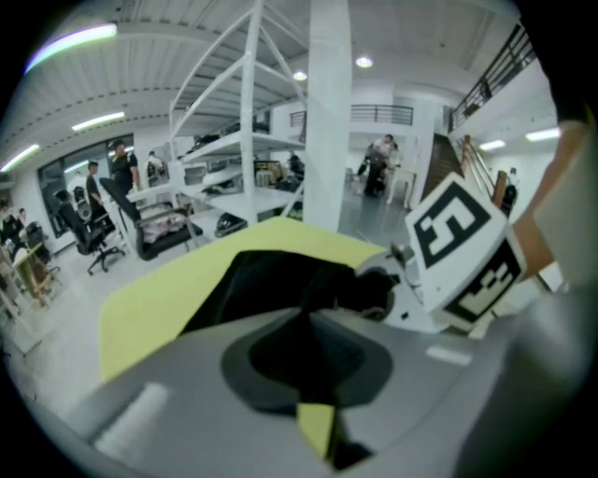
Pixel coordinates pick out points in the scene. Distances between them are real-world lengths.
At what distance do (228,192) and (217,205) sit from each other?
0.760 feet

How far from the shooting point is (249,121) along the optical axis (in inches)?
20.63

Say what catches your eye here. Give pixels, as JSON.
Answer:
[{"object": "black bag", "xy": [262, 280]}]

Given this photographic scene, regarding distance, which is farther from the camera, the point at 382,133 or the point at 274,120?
the point at 274,120

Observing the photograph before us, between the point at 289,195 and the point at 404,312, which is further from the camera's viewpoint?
the point at 289,195

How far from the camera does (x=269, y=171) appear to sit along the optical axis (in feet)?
12.568

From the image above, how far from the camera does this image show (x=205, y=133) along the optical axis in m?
1.524

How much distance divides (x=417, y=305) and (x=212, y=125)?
2237mm

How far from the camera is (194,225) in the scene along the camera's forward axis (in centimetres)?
103.7

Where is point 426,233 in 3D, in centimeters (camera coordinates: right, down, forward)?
(8.0, -0.4, 7.2)

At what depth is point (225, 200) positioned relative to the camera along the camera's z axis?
1.011 meters

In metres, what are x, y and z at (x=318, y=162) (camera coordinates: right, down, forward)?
(0.117, -0.508, 0.861)

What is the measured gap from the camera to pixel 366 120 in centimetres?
439.4

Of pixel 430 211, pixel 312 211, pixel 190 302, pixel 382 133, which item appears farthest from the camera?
pixel 382 133

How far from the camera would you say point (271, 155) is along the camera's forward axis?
5.909 m

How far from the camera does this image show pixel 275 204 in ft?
3.084

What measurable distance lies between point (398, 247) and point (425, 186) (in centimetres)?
275.0

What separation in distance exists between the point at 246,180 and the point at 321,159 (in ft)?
1.644
